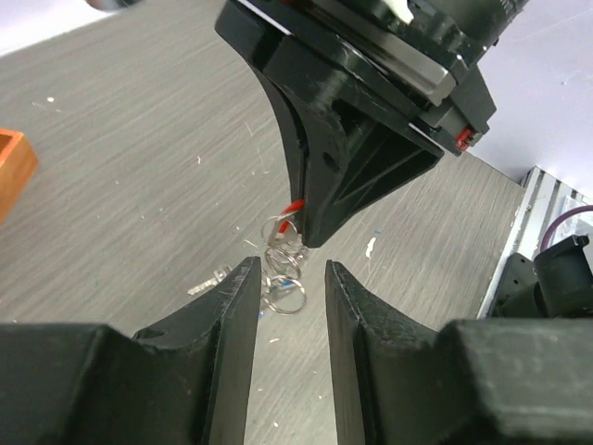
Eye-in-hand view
In camera coordinates, the surface at [455, 235] has a depth of 20 inches.
The segment joining the surface at [246, 331] and the surface at [400, 207] has a length of 17 inches.
The distance from the camera to the surface at [400, 207] is 20 inches.
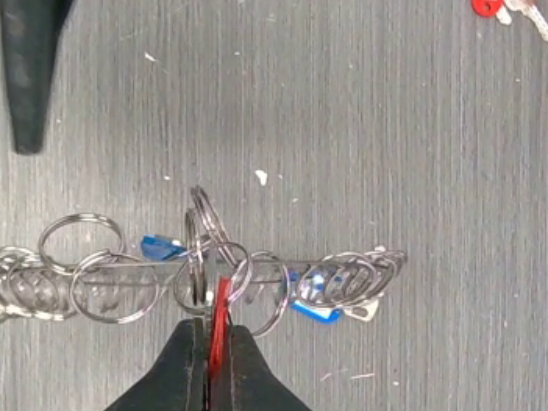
In camera coordinates, the surface at [487, 341] has a depth of 17 inches.
The segment joining the surface at [334, 171] and the surface at [150, 188] has a length of 5 inches.
The distance from the camera to the surface at [412, 111] is 17 inches.
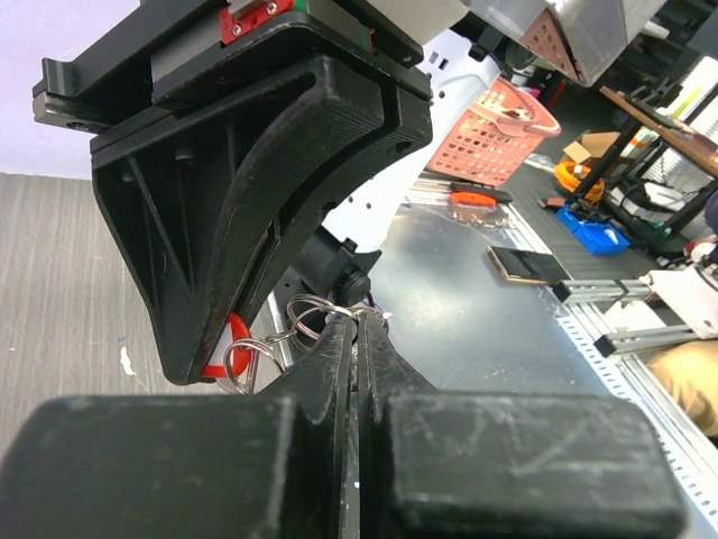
In camera coordinates, the surface at [518, 283] has a depth of 29 inches.
The segment joining the surface at [211, 277] and the surface at [518, 283] has a length of 27 inches.
The distance from the camera to the surface at [297, 305] is 20 inches.
